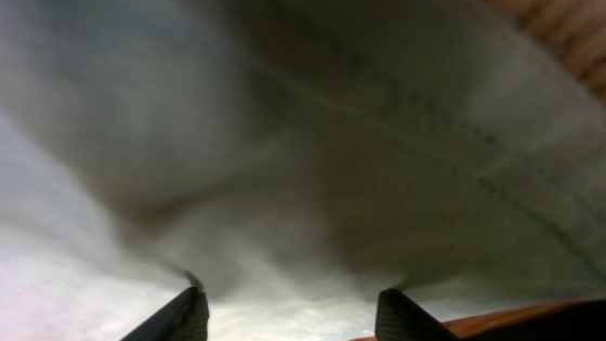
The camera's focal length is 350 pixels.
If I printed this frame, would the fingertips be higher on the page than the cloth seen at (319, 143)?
no
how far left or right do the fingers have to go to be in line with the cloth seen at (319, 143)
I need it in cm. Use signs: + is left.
-0.5
